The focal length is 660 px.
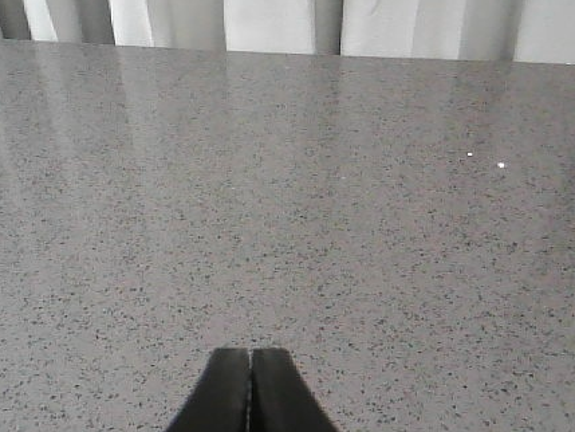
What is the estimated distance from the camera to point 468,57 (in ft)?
2.438

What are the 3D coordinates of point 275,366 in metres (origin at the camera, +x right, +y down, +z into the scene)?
(-0.002, 0.024, 0.103)

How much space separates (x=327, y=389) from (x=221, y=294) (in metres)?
0.103

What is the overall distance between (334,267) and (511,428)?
15.5cm

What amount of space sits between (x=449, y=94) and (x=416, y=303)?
0.999 ft

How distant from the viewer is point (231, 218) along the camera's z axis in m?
0.508

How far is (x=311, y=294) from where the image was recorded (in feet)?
1.442

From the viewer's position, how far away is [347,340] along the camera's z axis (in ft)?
1.333

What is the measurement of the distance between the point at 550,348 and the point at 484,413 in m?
0.069

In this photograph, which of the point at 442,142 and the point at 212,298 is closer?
the point at 212,298

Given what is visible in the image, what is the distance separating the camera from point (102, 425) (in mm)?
355

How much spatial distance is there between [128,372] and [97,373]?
1.8 centimetres

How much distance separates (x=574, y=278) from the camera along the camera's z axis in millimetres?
452

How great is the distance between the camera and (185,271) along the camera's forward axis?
456 millimetres

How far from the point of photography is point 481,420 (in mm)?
360

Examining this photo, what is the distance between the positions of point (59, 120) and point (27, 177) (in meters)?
0.101

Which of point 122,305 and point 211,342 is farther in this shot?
point 122,305

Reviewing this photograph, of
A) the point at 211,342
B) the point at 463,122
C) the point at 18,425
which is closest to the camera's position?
the point at 18,425

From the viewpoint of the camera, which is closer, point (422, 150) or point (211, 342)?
point (211, 342)

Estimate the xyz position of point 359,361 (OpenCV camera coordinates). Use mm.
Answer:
(43, 86, 393)

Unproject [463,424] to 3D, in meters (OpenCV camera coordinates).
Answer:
(0.093, 0.111, 0.357)

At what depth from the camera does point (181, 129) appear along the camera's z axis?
61.8 centimetres

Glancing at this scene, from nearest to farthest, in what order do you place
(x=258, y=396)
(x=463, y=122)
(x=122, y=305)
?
(x=258, y=396) → (x=122, y=305) → (x=463, y=122)
